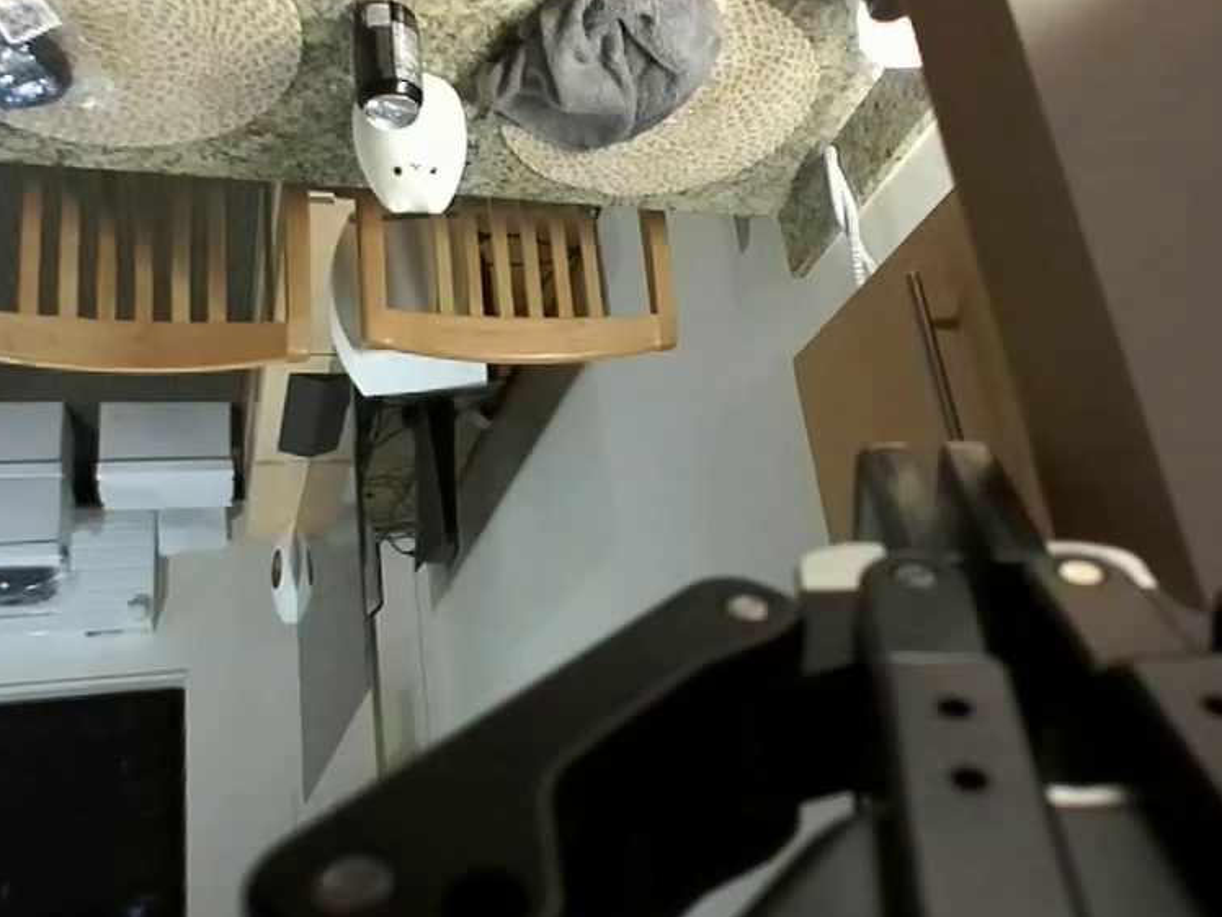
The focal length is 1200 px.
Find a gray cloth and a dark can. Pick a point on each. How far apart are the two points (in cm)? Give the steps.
Gray cloth: at (610, 61), depth: about 124.7 cm
Dark can: at (384, 25), depth: about 119.2 cm
Difference across the image: about 22.0 cm
Depth difference = 124.7 - 119.2 = 5.5 cm
Total distance = sqrt(difference across the image^2 + depth difference^2) = sqrt(22.0^2 + 5.5^2) = 22.7 cm
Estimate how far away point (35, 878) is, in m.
4.00
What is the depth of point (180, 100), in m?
1.28
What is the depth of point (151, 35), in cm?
118.5
